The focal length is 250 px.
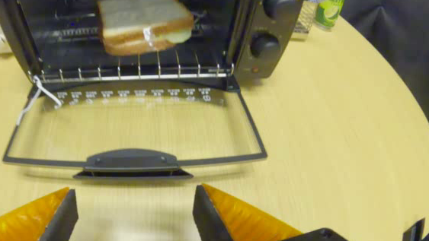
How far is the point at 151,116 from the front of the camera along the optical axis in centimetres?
28.2

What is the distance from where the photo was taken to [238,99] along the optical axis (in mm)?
319

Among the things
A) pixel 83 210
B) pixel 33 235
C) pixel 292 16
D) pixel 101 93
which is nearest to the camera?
pixel 33 235

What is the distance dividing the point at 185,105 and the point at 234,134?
0.239 ft

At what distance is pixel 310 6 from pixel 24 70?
19.53 inches

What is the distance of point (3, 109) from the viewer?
235 millimetres

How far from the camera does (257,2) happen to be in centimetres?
21.9

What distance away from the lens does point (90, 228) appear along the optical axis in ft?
0.583

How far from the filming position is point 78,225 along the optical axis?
0.176 meters

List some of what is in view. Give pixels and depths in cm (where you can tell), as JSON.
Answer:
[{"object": "door handle", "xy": [131, 160], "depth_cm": 20.4}, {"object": "black toaster oven", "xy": [268, 24], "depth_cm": 24.4}, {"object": "wire rack", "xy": [138, 65]}, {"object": "table", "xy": [343, 153]}]

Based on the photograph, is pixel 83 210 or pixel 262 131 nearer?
pixel 83 210

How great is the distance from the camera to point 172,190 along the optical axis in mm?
226

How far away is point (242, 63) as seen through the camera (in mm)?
289

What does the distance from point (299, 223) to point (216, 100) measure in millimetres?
199

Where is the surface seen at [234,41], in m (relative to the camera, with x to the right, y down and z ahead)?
(0.026, -0.098, 0.261)

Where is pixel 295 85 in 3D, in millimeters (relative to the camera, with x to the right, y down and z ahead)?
(127, -56, 361)

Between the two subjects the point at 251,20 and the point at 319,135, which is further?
the point at 319,135

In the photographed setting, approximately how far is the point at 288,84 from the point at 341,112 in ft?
0.338
